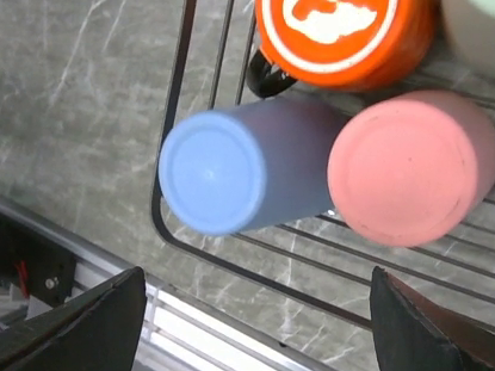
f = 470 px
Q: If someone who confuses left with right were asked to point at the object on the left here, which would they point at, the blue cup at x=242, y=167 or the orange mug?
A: the orange mug
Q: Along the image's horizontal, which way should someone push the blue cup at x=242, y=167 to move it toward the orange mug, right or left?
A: right
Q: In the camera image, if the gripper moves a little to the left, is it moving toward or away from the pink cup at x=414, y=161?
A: away from
